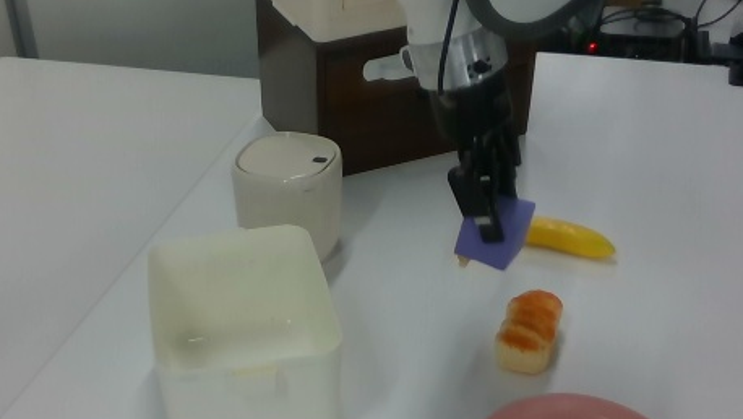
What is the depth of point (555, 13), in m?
0.805
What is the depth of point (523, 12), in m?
0.804
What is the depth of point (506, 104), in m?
0.971
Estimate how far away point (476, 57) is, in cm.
92.7
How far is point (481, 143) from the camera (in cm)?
98.5
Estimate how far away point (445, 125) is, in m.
0.983
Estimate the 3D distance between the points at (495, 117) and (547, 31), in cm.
14.6
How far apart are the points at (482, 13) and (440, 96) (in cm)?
14.9
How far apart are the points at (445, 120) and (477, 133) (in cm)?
3.5
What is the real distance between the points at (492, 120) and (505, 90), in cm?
3.4
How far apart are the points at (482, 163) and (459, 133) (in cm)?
3.9
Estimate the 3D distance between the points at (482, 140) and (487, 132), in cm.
2.0
